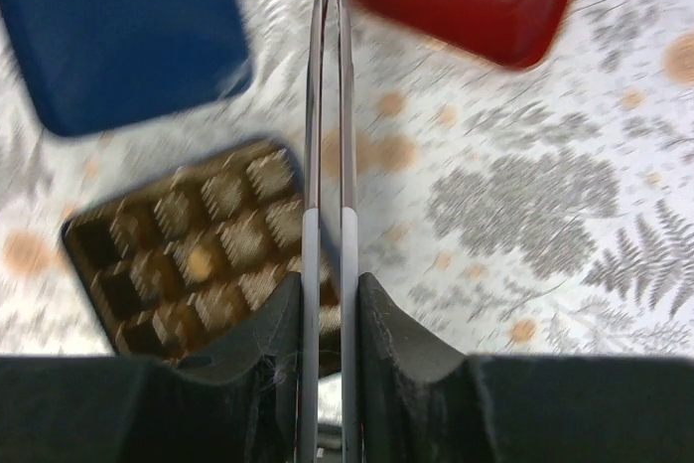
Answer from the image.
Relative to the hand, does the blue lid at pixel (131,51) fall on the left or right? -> Easy: left.
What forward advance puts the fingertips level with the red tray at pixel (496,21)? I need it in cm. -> 25.3 centimetres ahead.
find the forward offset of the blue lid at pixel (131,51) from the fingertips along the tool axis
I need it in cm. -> Still 24.9 centimetres.
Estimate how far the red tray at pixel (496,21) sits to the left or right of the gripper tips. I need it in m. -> 0.127 metres right, more or less.
